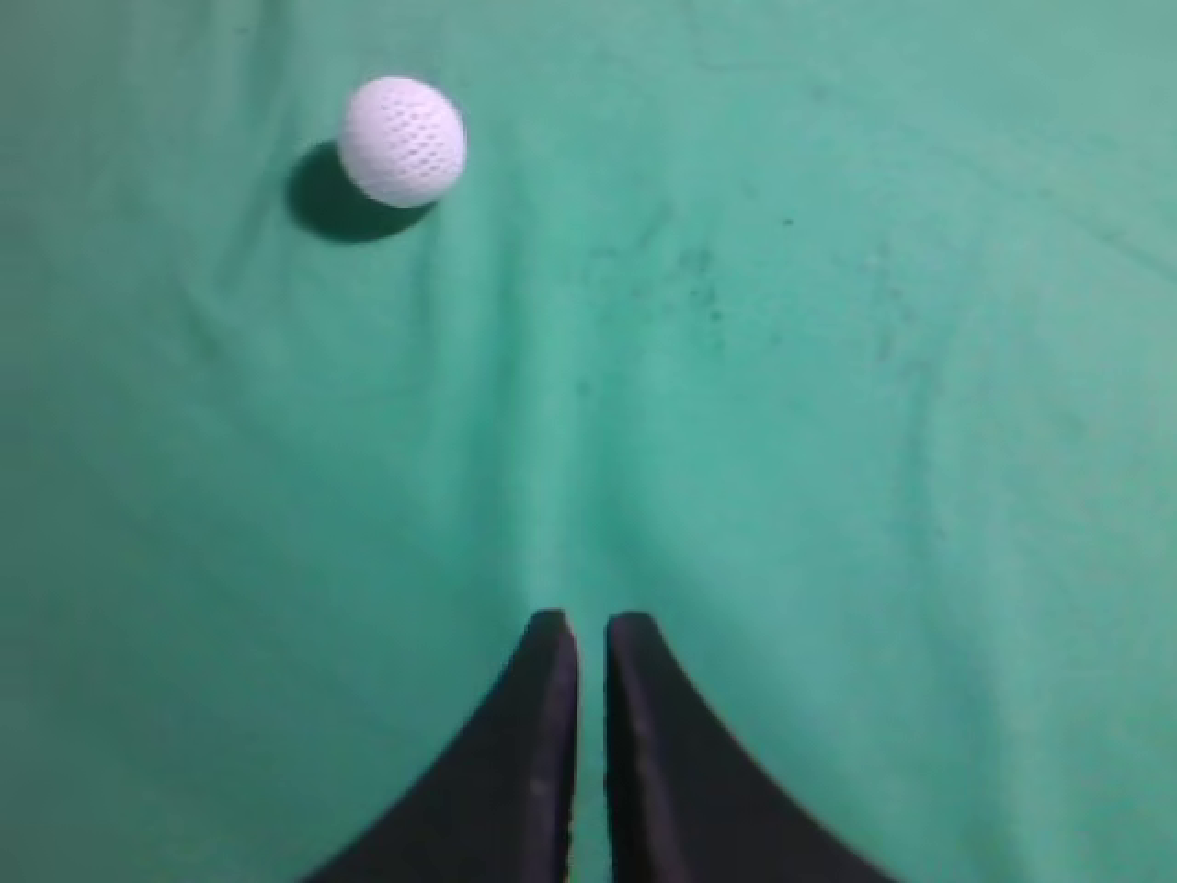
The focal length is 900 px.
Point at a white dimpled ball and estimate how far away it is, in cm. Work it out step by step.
Pixel: (401, 142)
Edge pixels: (344, 127), (464, 160)
Apparent size = √((464 - 344)² + (160 - 127)²) = 124 px
True size ≈ 3.8 cm
Depth = focal length × true size / apparent size = 900 × 3.8 / 124 = 27.6 cm
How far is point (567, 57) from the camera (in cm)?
33.1
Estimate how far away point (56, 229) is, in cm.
30.0
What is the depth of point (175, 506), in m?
0.273
